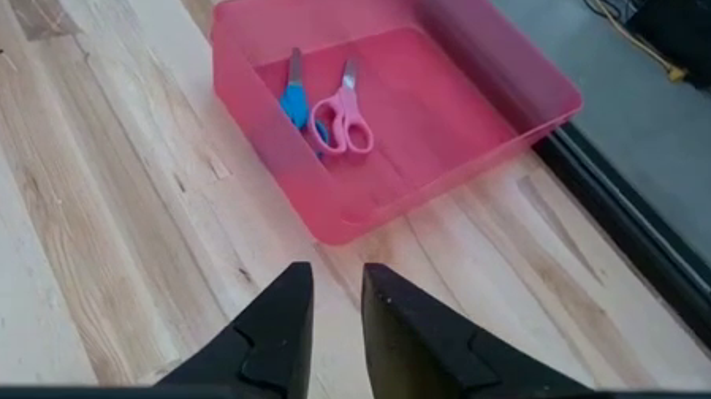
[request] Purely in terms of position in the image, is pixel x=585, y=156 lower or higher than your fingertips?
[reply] higher
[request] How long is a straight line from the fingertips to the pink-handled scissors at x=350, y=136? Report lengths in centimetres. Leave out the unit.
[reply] 31.2
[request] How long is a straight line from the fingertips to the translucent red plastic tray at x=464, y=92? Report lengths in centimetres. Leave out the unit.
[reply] 42.1
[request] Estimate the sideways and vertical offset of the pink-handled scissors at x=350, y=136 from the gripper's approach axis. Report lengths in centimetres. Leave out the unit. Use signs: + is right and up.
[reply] (3.7, -4.5)
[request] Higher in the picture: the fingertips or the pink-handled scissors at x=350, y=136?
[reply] the pink-handled scissors at x=350, y=136
